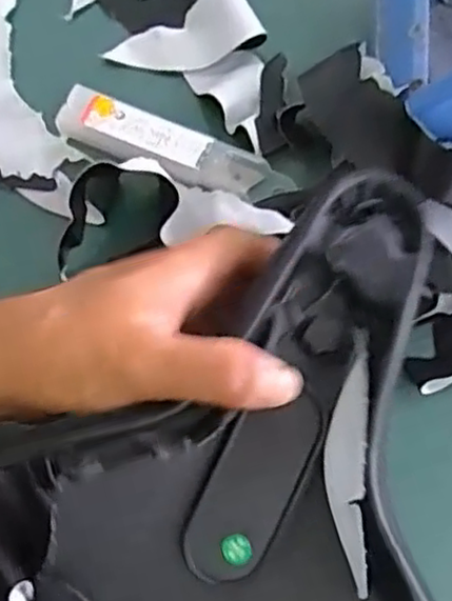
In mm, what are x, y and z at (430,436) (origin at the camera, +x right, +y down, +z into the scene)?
(96, 65, 343)

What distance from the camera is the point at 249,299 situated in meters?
0.27

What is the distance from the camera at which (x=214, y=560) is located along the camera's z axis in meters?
0.25

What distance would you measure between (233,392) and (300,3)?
0.28 meters

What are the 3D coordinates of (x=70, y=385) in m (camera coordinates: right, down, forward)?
(-0.052, 0.029, 0.239)

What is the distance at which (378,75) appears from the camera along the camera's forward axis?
360 mm

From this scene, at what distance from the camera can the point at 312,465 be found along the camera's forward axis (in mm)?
253

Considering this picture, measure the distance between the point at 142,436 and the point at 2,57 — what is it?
0.854ft

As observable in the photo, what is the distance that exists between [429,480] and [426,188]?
0.444 feet

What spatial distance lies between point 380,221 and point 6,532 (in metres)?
0.17

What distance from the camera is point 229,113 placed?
0.39m

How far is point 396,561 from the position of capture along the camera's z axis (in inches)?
9.19

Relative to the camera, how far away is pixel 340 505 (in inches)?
9.41

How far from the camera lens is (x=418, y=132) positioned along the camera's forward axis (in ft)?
1.13

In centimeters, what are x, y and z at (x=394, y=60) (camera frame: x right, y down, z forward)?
(7.9, -11.1, 36.3)

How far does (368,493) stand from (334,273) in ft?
0.27

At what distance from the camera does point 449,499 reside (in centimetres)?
33.4
